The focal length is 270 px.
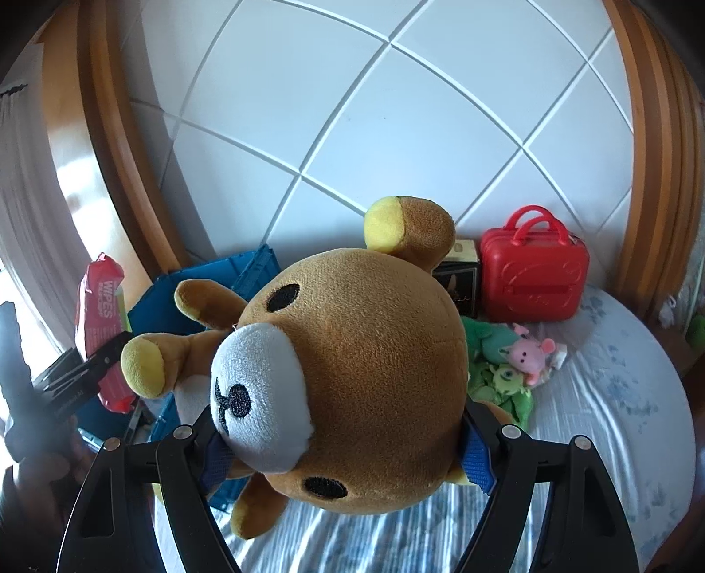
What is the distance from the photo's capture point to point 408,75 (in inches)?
19.40

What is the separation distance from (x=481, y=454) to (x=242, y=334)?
8.3cm

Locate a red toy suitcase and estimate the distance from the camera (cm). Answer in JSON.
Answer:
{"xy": [535, 274], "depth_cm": 53.9}

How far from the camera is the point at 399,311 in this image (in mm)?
79

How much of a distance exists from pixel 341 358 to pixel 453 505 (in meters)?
0.481

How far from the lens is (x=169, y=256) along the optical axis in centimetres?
70.5

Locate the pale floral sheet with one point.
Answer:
(619, 398)

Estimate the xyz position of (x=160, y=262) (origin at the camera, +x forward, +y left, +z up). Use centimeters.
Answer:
(71.8, 61.4, 8.7)

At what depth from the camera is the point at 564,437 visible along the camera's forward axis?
36.0cm

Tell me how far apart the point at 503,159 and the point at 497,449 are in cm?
73.0

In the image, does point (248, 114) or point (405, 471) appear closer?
point (405, 471)

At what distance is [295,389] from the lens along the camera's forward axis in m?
0.069

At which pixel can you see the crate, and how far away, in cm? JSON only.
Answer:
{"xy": [247, 274], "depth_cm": 55.0}

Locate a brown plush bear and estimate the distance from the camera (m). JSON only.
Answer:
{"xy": [366, 389], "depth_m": 0.071}

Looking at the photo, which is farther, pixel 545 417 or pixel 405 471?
pixel 545 417

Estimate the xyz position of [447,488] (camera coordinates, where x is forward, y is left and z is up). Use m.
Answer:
(0.368, -0.174, -0.357)

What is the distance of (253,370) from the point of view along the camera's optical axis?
0.226 feet

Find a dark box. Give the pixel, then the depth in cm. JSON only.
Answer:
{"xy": [460, 278], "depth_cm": 63.1}

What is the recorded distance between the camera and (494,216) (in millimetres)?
671

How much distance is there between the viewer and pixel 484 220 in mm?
683

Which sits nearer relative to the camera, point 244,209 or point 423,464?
point 423,464

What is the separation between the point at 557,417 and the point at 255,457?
0.611 meters
